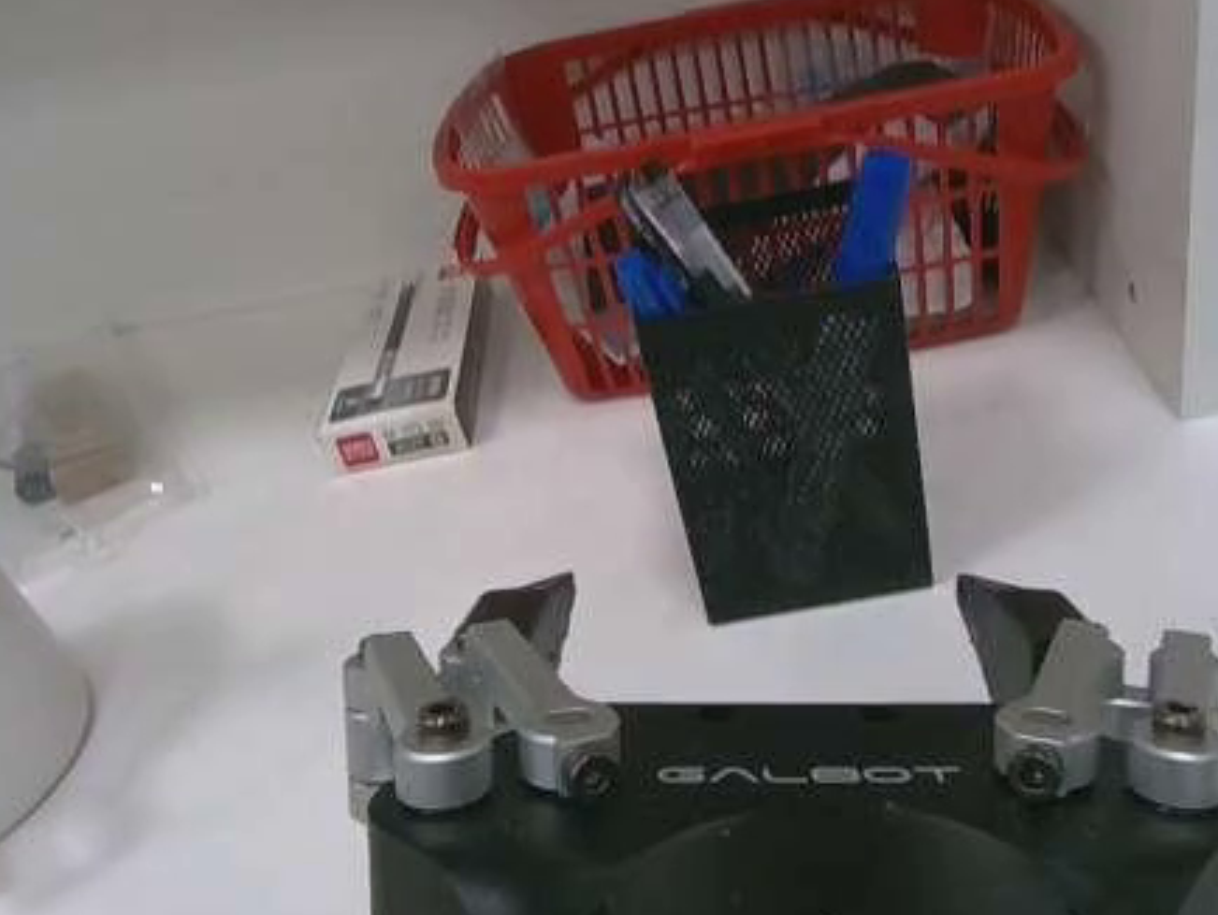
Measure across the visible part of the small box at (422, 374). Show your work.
Real size: about 5.9 cm
Opposite edges: (344, 367), (478, 380)
Size in pixels = sqrt((478 - 344)^2 + (380 - 367)^2) = 135 px
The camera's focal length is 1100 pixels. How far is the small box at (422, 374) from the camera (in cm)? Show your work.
Distance = focal length * real size / size in pixels = 1100 * 5.9 / 135 = 48.1 cm
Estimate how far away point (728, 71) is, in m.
0.519
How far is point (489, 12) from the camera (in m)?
0.507
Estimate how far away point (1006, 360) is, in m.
0.418
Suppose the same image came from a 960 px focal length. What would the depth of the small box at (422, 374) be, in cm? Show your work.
Distance = focal length * real size / size in pixels = 960 * 5.9 / 135 = 42.0 cm
